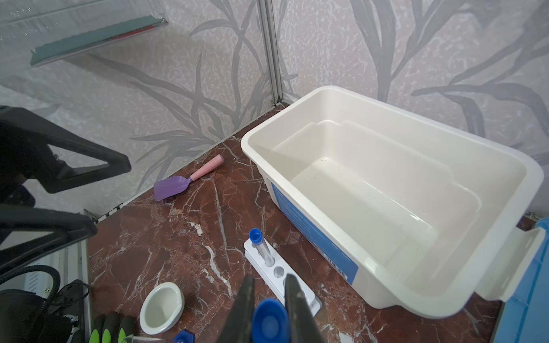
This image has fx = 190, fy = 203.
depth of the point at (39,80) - 15.8 inches.
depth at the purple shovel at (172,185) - 21.0 inches.
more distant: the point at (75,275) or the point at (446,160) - The point at (75,275).
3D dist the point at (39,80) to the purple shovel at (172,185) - 12.9 inches.
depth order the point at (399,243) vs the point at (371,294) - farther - The point at (399,243).
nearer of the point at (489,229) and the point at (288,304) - The point at (288,304).
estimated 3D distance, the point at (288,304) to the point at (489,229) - 9.4 inches.
